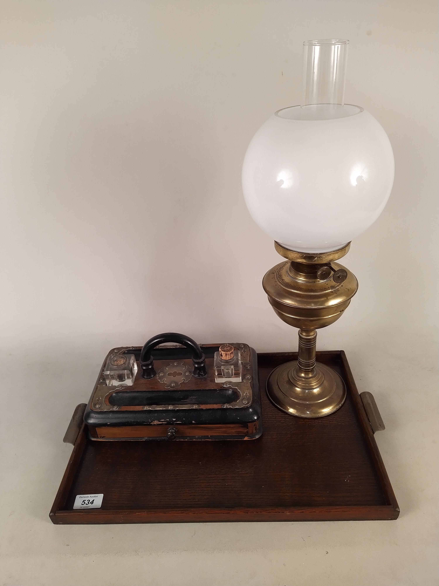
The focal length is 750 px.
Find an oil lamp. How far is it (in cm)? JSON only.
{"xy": [315, 215], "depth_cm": 98.5}
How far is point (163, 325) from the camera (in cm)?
146.4
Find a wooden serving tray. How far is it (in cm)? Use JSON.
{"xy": [239, 470], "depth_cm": 116.3}
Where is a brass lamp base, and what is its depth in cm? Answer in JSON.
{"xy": [308, 312], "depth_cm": 113.0}
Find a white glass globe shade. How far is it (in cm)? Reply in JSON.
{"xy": [317, 175], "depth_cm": 95.9}
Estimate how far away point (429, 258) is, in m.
1.381
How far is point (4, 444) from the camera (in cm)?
127.2
